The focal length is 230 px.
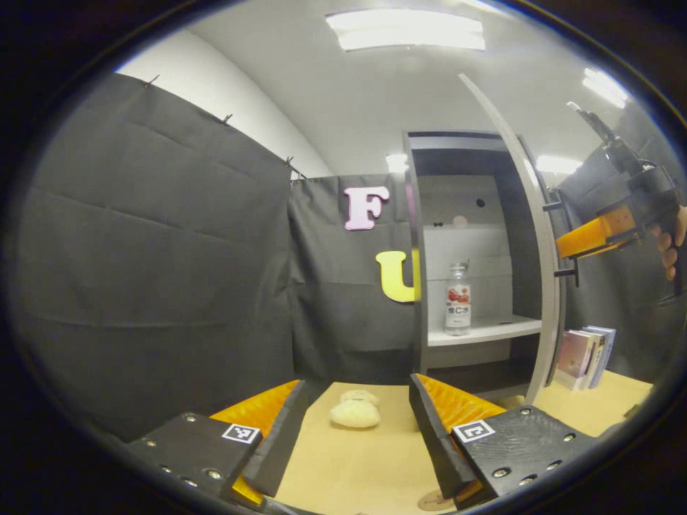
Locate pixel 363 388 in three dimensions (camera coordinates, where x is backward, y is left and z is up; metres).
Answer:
(-0.818, -0.082, -0.626)

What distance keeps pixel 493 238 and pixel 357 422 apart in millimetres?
852

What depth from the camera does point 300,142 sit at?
239.9 cm

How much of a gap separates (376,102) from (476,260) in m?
2.22

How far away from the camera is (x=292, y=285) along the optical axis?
128.7 cm

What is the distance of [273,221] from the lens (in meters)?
1.26

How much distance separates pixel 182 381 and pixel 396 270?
1179 mm

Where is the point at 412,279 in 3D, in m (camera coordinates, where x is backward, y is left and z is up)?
(-1.192, -0.373, -0.134)

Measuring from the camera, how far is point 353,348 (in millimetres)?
1124

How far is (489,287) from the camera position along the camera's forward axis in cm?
71.1

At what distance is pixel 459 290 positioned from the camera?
51.8cm

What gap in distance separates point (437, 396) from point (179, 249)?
0.88 m

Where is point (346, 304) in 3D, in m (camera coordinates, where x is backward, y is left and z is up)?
(-1.205, -0.013, -0.286)

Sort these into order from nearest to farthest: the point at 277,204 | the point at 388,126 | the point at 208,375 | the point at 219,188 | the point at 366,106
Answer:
the point at 208,375
the point at 219,188
the point at 277,204
the point at 366,106
the point at 388,126

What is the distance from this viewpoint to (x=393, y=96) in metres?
1.76

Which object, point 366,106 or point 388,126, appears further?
point 388,126

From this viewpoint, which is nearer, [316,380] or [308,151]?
[316,380]

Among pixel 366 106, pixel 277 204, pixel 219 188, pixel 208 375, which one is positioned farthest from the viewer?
pixel 366 106

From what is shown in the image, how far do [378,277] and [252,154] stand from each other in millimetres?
1099

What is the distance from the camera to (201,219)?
31.15 inches

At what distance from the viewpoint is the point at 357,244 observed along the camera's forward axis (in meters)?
1.32

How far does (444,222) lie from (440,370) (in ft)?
2.03

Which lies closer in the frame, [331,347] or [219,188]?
[219,188]
